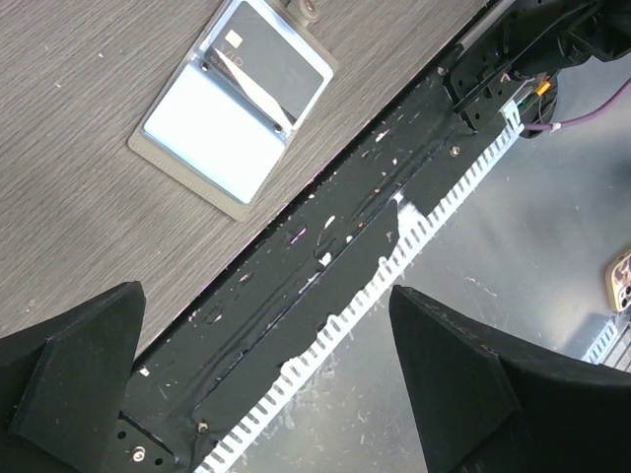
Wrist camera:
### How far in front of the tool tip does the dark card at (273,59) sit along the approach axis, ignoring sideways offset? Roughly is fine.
9 inches

